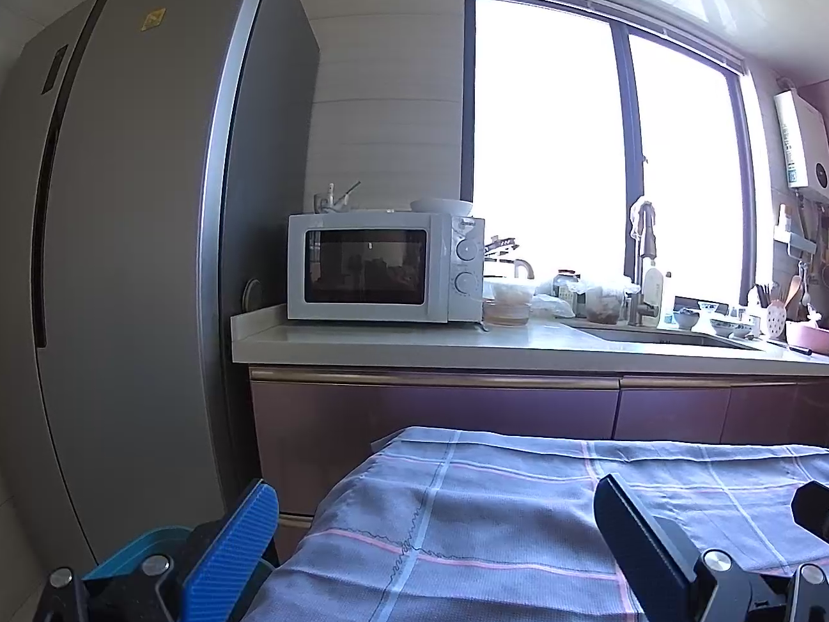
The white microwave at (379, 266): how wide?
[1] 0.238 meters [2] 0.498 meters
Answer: [1] 0.238 meters
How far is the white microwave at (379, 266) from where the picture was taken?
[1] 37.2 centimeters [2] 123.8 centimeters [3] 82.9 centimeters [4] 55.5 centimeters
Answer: [3] 82.9 centimeters
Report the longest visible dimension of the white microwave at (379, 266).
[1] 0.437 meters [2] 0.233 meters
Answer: [1] 0.437 meters
